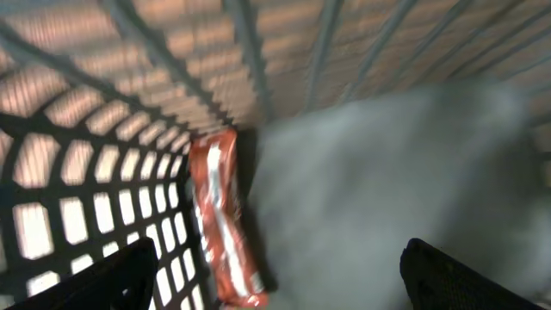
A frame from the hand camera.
**Question:** Which is farther from the spot the photo was taken from, the surface at <463, 47> or the surface at <260, 241>?
**Answer:** The surface at <260, 241>

**Question:** What distance separates the red packet at <225, 219> from the camera?
**Answer:** About 25.3 centimeters

**Question:** Give me the range from the camera to the surface at <114, 77>.
**Answer:** About 13.2 centimeters

**Question:** Depth-wise, which is further back, the surface at <65, 290> or the surface at <340, 44>?
**Answer:** The surface at <340, 44>

**Question:** Depth-wise, how much farther is the surface at <236, 271> than the surface at <136, 151>?
**Answer:** About 6.0 centimeters

